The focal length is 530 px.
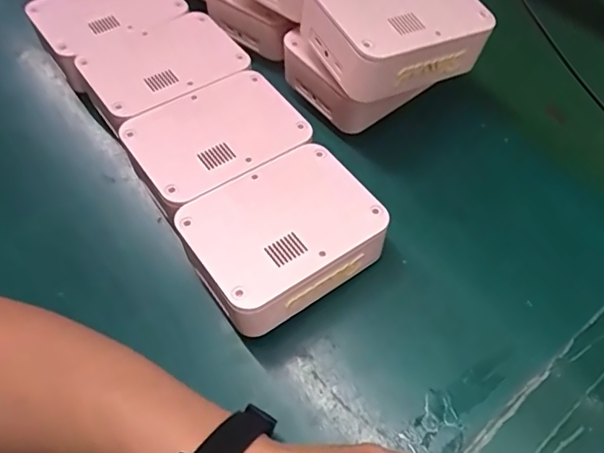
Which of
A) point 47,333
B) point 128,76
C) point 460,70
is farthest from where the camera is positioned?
point 128,76

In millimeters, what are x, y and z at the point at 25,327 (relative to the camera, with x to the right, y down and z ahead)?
(-167, 61, 334)

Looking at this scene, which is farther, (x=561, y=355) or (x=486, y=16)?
(x=486, y=16)

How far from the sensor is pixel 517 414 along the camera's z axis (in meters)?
0.33

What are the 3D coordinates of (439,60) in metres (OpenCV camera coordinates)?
(0.104, -0.125, 0.390)

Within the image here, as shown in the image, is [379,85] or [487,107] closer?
[379,85]

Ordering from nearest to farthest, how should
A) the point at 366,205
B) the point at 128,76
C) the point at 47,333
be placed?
the point at 47,333
the point at 366,205
the point at 128,76

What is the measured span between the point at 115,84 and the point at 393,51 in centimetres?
24.5

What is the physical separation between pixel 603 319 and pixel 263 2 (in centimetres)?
36.4

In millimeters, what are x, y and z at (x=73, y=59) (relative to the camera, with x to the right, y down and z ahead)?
(-192, -141, 459)

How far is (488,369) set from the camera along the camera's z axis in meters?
0.35

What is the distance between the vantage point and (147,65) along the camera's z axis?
447 millimetres

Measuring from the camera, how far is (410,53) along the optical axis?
36.8 centimetres

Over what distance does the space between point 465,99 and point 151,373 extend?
0.33m

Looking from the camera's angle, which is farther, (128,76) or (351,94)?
(128,76)

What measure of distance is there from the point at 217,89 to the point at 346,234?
0.571ft

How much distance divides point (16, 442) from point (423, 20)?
1.252 ft

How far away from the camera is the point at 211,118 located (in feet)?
1.42

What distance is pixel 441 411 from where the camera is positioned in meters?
0.34

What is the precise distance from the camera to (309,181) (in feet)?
1.27

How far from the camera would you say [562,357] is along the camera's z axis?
34.7cm

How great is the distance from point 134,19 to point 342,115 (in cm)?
20.4

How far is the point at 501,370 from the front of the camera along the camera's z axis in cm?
34.9
